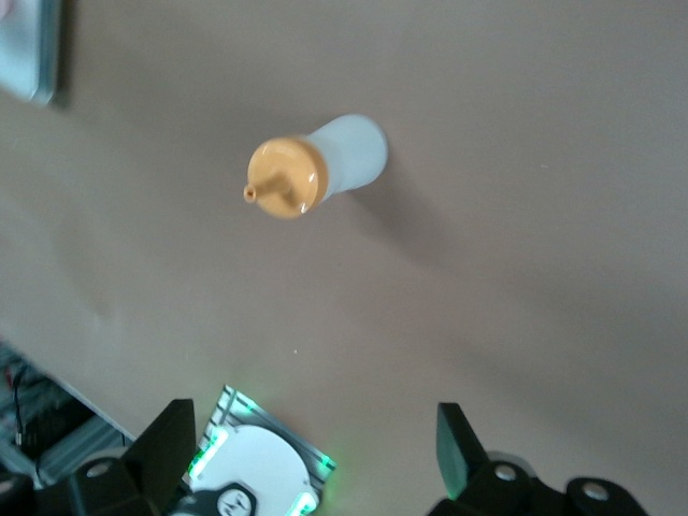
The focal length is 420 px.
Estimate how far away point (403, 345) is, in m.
0.47
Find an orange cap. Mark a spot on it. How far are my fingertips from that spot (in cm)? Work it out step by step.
Where the fingertips would meet: pixel (319, 411), depth ≈ 16.4 cm
Orange cap: pixel (287, 169), depth ≈ 27.4 cm
Ahead = object depth − fingertip depth = 27.4 − 16.4 = 11.0 cm
Right of the fingertips ≈ -2.8 cm
Down from the fingertips ≈ -11.9 cm
Straight-line distance = √(ahead² + right² + down²) = √(11.0² + (-2.8)² + (-11.9)²) = 16.4 cm
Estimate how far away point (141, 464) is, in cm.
11.3
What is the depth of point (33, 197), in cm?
62.4
